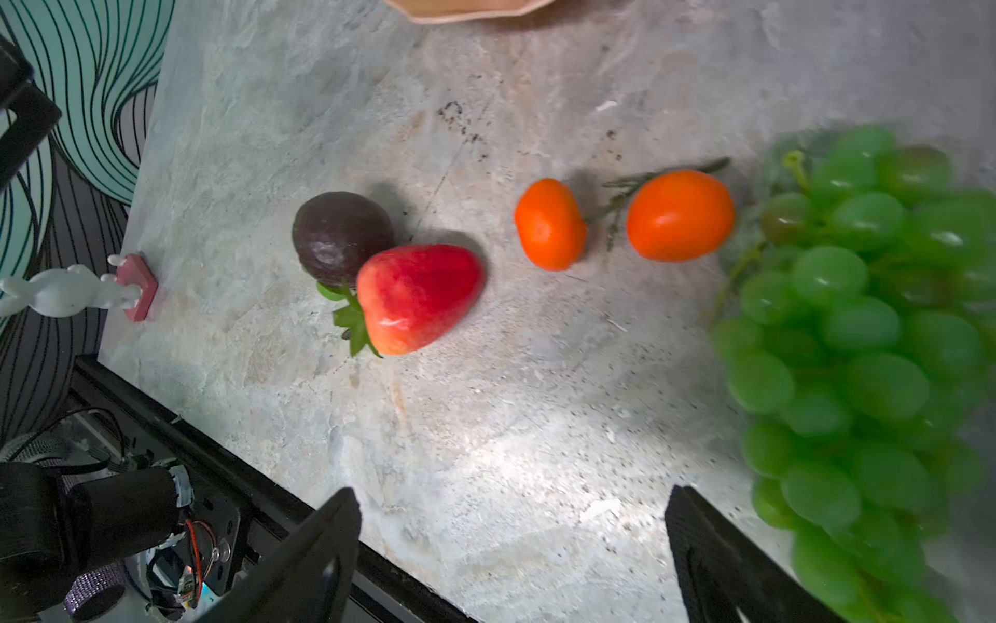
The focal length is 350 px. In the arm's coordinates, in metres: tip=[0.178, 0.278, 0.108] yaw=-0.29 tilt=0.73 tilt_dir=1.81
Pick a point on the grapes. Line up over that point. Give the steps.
Grapes: at (862, 351)
Spot straight below the gripper: (586, 435)
Gap right in the picture ~ 0.095 m
Gap up in the picture ~ 0.039 m
Picture right, in the arm's axes = (cos(yaw), sin(yaw)) = (cos(-0.29), sin(-0.29)) = (0.958, -0.286)
Picture up, in the arm's axes = (-sin(yaw), cos(yaw)) = (0.286, 0.958)
Move = gap right * picture right + gap up * picture up = 0.095 * (0.958, -0.286) + 0.039 * (0.286, 0.958) = (0.102, 0.010) m
Target = tip + move = (0.178, 0.278) + (0.102, 0.010) = (0.280, 0.288) m
Length of the move = sqrt(0.102**2 + 0.010**2) = 0.102 m
Already lined up (within 0.02 m)? 0.102 >= 0.02, so no
